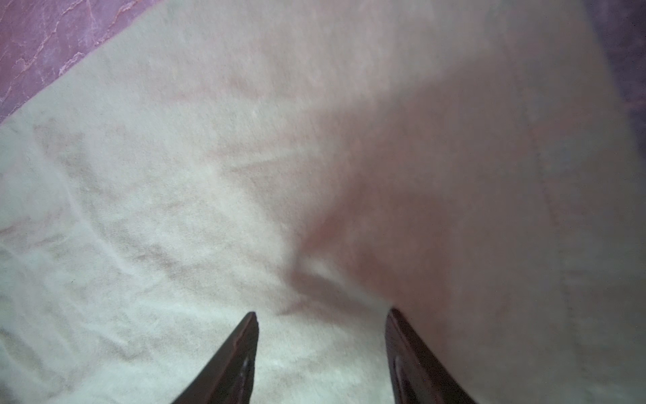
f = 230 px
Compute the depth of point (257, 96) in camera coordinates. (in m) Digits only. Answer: 0.118
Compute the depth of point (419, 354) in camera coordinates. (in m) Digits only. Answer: 0.069
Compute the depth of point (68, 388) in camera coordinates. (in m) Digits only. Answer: 0.185
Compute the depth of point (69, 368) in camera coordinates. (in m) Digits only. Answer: 0.184
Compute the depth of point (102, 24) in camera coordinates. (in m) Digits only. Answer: 0.169
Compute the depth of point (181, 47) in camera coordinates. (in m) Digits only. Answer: 0.137
